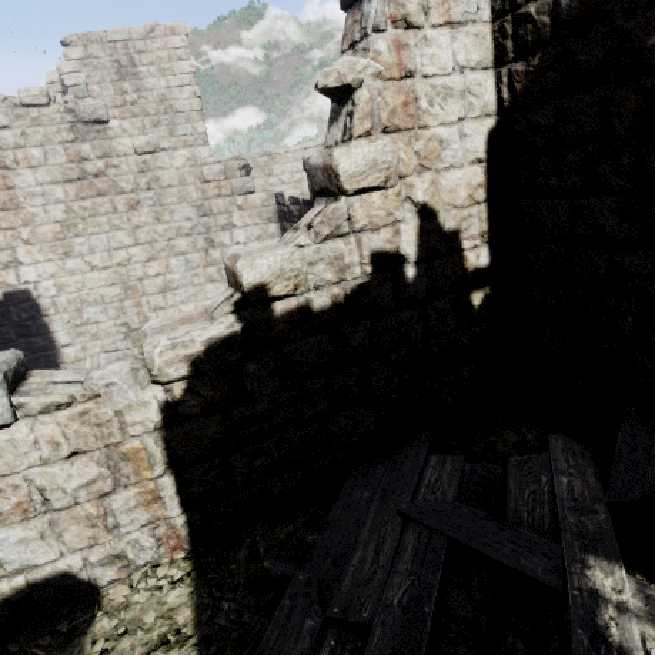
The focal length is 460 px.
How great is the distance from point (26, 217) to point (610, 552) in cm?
1313

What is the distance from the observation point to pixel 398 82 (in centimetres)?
461

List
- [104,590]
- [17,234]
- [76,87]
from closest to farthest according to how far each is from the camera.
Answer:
[104,590] → [17,234] → [76,87]

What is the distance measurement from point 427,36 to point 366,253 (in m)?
2.30

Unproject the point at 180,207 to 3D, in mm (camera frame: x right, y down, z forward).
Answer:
(-4182, -3418, 12548)

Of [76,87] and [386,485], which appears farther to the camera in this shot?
[76,87]

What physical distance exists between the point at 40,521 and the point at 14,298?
375 inches

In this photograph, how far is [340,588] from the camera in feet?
12.2

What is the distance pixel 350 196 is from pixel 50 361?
435 inches

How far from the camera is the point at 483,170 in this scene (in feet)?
17.3

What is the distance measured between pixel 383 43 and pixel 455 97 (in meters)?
1.01

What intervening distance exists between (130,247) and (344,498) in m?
10.2

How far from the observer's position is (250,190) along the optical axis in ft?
43.2

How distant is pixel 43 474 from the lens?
4.02m

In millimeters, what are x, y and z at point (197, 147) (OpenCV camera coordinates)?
(-4884, -6765, 16518)

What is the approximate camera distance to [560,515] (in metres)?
3.92

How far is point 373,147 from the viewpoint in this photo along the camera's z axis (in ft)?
15.1

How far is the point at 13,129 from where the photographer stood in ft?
34.8

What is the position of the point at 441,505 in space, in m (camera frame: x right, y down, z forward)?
(1.01, 1.59, 4.27)

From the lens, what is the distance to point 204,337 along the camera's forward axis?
4297 mm

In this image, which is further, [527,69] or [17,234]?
[17,234]

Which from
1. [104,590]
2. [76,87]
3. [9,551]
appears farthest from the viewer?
[76,87]
